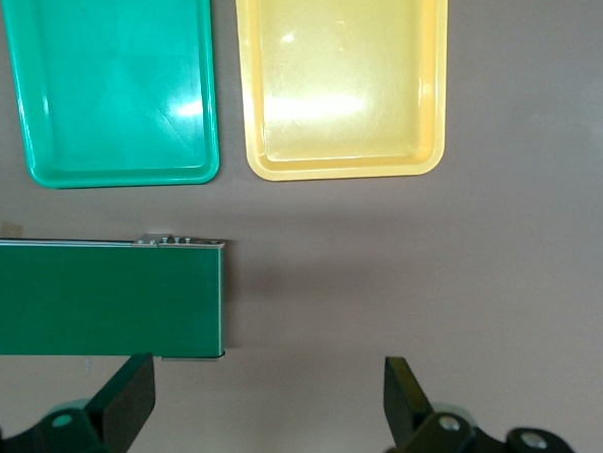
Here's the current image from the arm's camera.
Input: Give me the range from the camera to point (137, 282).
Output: It's about 0.498 m away.
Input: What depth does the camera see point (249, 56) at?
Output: Close to 0.498 m.
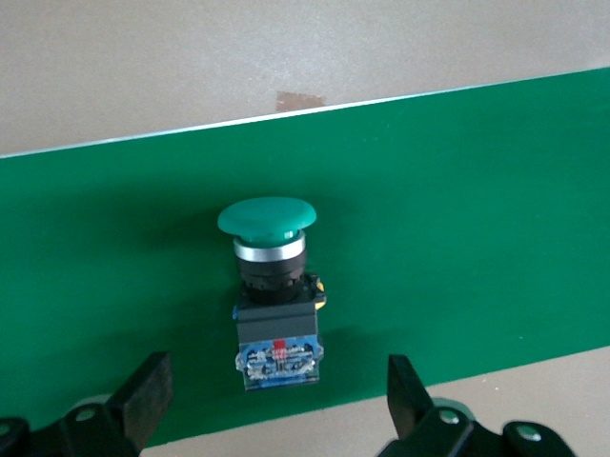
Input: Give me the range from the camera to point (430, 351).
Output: It's about 0.189 m away.
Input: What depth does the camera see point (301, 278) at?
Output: Close to 0.160 m.
